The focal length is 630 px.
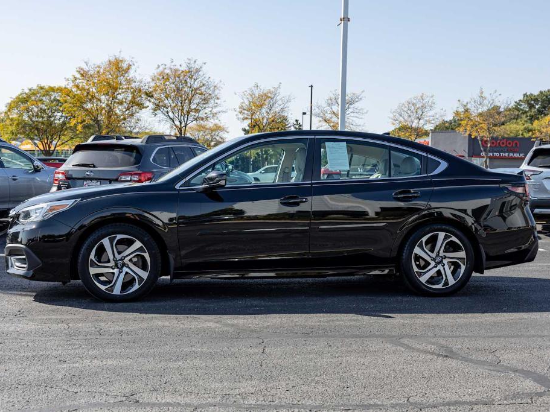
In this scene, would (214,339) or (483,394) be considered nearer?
(483,394)

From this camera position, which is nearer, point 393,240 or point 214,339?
point 214,339

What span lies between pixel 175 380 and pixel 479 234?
3.65 meters

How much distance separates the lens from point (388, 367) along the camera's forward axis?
13.6 feet

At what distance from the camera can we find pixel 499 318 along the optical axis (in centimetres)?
553

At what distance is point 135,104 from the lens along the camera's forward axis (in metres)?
52.0

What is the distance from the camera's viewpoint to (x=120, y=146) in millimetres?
10728

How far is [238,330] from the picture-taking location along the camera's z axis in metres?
5.08

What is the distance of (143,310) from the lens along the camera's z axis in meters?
5.70

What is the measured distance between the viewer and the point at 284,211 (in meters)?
6.01

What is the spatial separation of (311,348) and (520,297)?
2.88 meters

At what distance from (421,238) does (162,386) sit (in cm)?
331

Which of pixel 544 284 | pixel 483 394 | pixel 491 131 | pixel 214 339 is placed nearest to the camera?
pixel 483 394

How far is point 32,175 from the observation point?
41.1 ft

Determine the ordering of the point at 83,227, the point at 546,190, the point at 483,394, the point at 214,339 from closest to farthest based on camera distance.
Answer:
the point at 483,394 < the point at 214,339 < the point at 83,227 < the point at 546,190

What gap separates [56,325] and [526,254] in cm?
459

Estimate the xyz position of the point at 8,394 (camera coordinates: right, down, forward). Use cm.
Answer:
(-154, 109, 365)

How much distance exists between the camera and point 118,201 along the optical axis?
19.2 ft

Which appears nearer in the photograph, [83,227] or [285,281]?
[83,227]

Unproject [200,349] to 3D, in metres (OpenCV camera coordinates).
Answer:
(-0.54, 1.03, 4.54)

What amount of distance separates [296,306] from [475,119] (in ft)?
213

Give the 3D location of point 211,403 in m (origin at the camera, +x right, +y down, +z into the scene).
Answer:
(-0.35, 1.10, 3.52)

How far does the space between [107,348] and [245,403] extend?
145 centimetres
